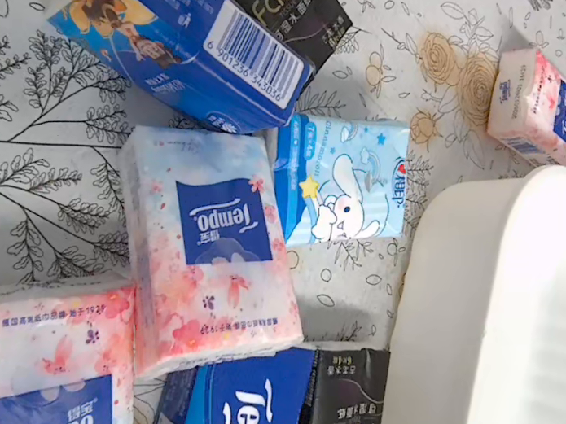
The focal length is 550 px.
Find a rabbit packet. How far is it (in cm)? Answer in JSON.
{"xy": [341, 173], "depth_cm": 23.2}
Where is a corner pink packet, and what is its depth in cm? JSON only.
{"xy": [542, 120], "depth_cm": 32.2}
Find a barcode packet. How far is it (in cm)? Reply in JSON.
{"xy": [157, 21], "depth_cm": 16.1}
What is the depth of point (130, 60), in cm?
17.9
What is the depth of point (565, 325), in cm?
35.1
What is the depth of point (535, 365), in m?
0.355
